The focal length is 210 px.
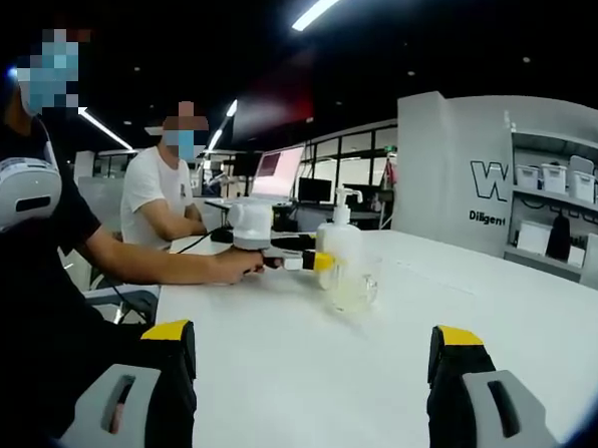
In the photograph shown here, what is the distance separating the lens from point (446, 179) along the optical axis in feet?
7.074

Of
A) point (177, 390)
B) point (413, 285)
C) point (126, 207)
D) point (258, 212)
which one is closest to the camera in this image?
point (177, 390)

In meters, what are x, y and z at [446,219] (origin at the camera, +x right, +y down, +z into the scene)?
(1.862, -0.065, 2.199)

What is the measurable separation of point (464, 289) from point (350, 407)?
415 millimetres

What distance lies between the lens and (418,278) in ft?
1.457

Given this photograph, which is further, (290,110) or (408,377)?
(290,110)

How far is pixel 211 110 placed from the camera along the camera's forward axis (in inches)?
139.67

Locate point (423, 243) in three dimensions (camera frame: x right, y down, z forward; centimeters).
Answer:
(61.0, 9.0, 90.4)

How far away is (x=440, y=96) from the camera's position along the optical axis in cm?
200.6

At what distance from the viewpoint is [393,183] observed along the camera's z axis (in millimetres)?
2753

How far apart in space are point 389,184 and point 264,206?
2789 millimetres

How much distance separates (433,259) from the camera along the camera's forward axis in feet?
2.029

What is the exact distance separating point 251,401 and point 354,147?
14.209 ft

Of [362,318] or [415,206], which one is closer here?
[362,318]

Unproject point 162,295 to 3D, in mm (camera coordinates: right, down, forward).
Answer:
(-226, 114, 280)

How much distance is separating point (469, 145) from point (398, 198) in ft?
4.175

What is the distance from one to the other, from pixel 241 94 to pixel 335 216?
3.146ft

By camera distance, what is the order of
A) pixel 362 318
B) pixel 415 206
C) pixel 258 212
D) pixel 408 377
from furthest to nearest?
pixel 415 206
pixel 258 212
pixel 362 318
pixel 408 377

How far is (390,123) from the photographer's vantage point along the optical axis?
10.388 feet

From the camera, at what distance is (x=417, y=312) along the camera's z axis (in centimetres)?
28.5

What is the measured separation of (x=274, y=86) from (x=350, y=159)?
11.680 ft

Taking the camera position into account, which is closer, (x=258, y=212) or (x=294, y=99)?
(x=258, y=212)

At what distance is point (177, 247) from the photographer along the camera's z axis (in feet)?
1.804
